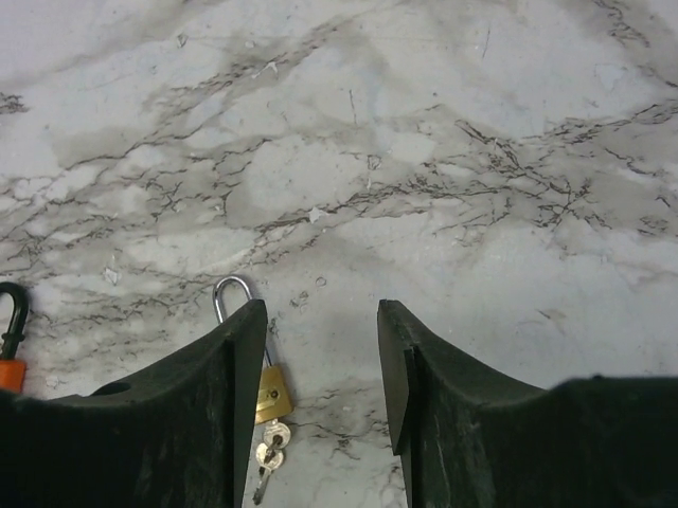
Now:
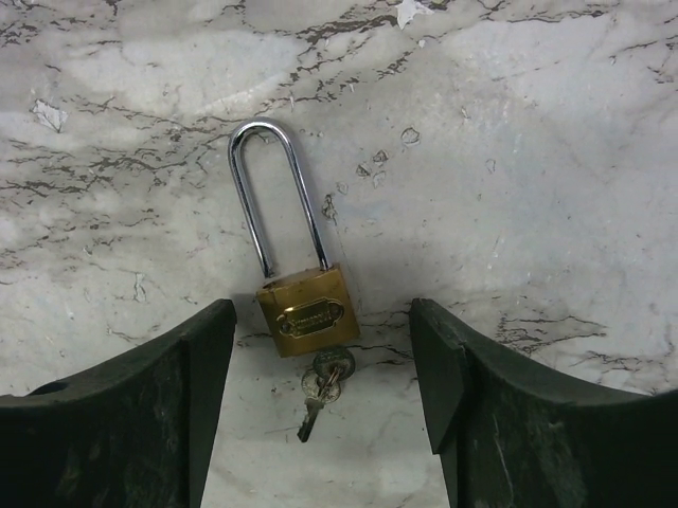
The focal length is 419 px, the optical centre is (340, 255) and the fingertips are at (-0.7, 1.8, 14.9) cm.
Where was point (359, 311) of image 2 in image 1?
[294, 397]
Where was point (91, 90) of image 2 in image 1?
[137, 261]
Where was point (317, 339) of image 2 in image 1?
[262, 414]
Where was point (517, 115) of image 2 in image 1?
[384, 267]
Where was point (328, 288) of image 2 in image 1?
[270, 378]
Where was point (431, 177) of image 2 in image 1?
[335, 306]
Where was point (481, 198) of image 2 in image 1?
[367, 317]
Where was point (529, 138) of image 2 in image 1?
[392, 280]
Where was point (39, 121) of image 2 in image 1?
[105, 279]
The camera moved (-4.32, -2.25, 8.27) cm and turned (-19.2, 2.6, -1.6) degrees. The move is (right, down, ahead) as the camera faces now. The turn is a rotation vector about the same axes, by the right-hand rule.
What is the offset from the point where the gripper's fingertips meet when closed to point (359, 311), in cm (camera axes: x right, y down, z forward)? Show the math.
Same point in image 1: (294, 397)
Lens distortion: small
With the camera's turn undone = (294, 397) rotated by (19.2, -2.6, 1.6) degrees = (276, 250)
Shift in x = 276 - 359 = -83 px
Pixels from centre = 276 - 340 = -64 px
Depth = (focal length × move right - pixels from centre × move ahead) / shift = (419 × (-4.32) - (-64) × 8.27) / (-83) = (-1810.08 - (-529.28)) / (-83) = -1280.8 / (-83) = 15.4 cm
Right of the camera = (x - centre x) × depth / focal length = (359 - 340) × 15.4 / 419 = 0.7 cm
Down from the camera = (y - centre y) × depth / focal length = (311 - 255) × 15.4 / 419 = 2.1 cm
From the fingertips = (right, down, depth) - fingertips = (0.7, 2.1, 15.4) - (-0.7, 1.8, 14.9) = (1.4, 0.3, 0.5) cm
Between the fingers? yes
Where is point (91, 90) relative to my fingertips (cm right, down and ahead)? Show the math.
Same point in image 1: (137, 261)
Lens distortion: small, but the parallax is too slight for a reliable depth
Depth ≈ 13.6 cm
Right of the camera ≈ -8.2 cm
Down from the camera ≈ -5.5 cm
From the fingertips = (right, down, depth) - fingertips = (-8.2, -5.5, 13.6) - (-0.7, 1.8, 14.9) = (-7.5, -7.3, -1.3) cm
Between the fingers? no
